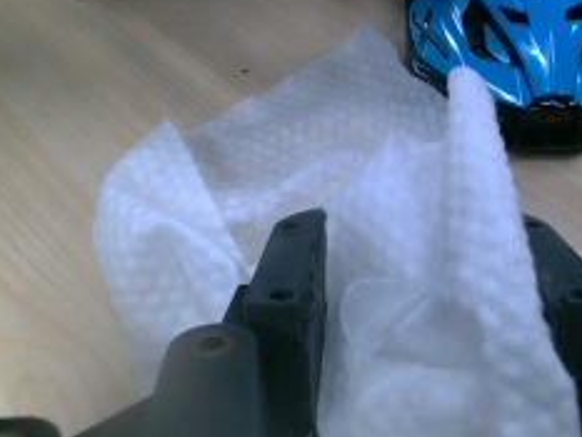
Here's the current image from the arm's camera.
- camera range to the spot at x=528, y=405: 6.4 centimeters
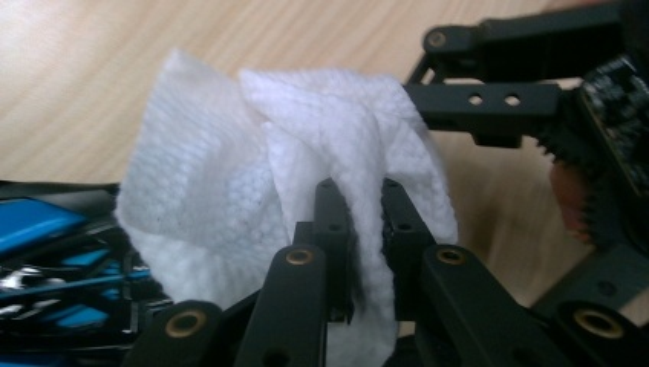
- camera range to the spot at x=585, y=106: 8.2 centimeters
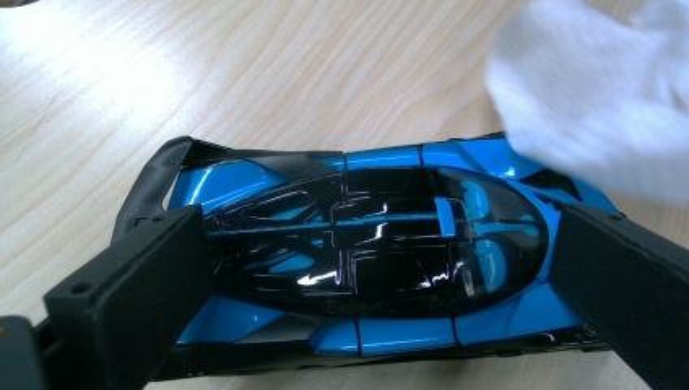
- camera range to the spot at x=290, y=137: 15.1 centimeters
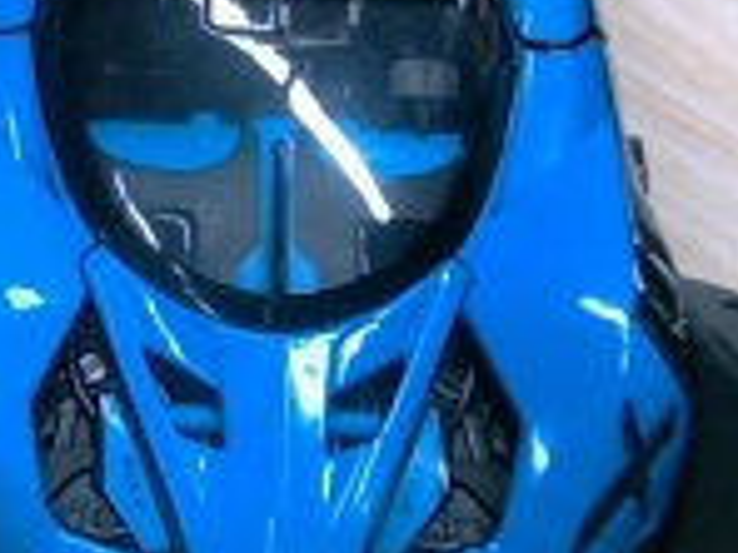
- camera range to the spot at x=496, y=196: 9.6 centimeters
